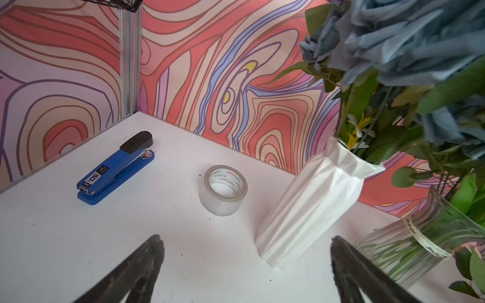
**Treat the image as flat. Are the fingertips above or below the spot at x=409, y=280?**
Above

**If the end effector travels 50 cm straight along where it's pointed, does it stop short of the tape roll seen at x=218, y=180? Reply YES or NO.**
NO

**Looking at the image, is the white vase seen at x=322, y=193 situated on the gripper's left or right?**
Right

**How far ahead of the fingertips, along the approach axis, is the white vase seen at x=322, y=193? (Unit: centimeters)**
9.8 cm

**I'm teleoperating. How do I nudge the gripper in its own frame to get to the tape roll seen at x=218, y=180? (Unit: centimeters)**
Left: 6.1 cm; down: 15.8 cm; forward: 26.8 cm

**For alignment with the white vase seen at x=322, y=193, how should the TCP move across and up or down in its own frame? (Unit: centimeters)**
Right: 9.5 cm; down: 4.9 cm

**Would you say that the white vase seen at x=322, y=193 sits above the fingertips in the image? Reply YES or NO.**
YES

